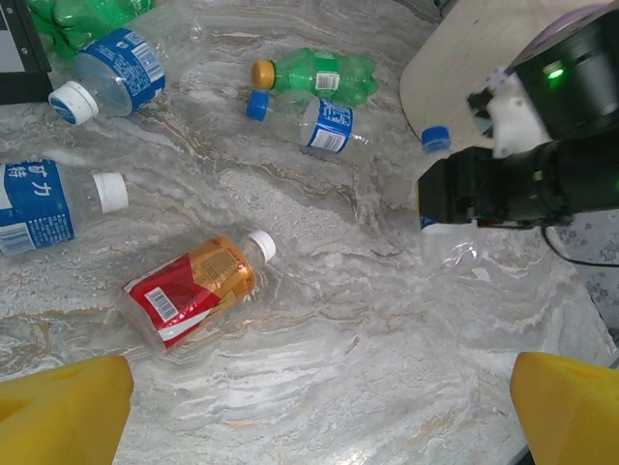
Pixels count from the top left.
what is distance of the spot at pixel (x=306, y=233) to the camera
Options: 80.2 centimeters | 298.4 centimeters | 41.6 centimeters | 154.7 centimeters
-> 41.6 centimeters
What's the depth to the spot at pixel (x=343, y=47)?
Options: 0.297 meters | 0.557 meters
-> 0.557 meters
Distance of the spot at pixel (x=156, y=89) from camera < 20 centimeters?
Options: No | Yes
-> No
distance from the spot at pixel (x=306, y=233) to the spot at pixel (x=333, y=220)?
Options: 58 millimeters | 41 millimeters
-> 41 millimeters
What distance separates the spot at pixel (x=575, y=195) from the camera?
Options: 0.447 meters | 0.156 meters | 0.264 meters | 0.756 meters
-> 0.264 meters
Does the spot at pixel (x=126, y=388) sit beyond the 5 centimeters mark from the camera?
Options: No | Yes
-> Yes
